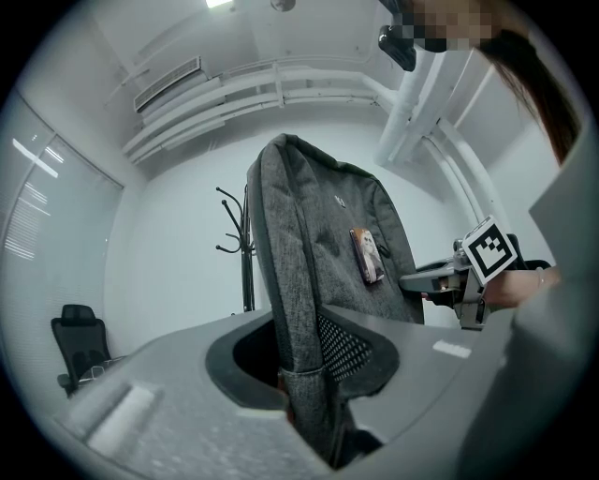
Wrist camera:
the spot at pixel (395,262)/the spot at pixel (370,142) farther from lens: spot at pixel (370,142)
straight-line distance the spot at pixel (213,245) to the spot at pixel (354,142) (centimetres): 155.2
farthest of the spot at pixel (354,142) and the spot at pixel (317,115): spot at pixel (317,115)
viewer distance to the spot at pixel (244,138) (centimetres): 131.9
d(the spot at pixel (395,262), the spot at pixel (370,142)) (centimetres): 148.4
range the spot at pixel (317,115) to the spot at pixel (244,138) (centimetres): 89.8
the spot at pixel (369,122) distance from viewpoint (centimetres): 128.9
